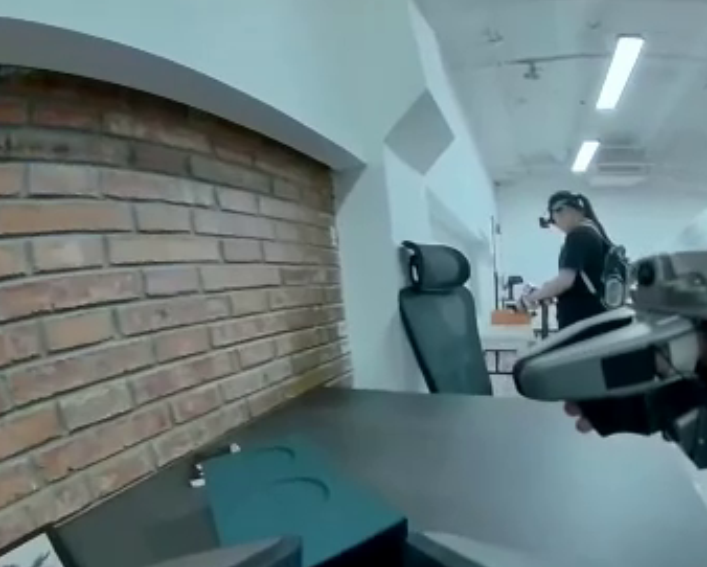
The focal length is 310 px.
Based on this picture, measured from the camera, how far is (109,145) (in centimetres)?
45.9

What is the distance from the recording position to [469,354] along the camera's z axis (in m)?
1.04

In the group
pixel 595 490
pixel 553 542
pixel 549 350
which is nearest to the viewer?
pixel 549 350

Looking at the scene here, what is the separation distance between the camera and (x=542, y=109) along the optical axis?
10.144ft

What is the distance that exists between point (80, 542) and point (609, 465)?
0.75 metres

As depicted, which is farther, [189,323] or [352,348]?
[352,348]

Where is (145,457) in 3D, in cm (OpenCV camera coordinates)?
(-34.8, 26.5, 40.4)

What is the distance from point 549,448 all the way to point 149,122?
0.90 metres

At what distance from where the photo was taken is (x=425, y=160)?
123.5 centimetres

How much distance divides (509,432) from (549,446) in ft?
0.27

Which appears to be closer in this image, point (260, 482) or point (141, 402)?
point (260, 482)

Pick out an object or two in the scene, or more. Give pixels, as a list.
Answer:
- person (580, 260)

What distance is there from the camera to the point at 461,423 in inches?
21.59

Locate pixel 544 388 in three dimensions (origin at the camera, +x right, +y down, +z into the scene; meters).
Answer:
(0.117, 0.057, 0.166)

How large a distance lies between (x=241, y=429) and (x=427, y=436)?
0.38m

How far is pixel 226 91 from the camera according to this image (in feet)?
1.80

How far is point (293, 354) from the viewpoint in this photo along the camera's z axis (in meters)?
0.79

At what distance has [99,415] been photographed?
0.36 metres
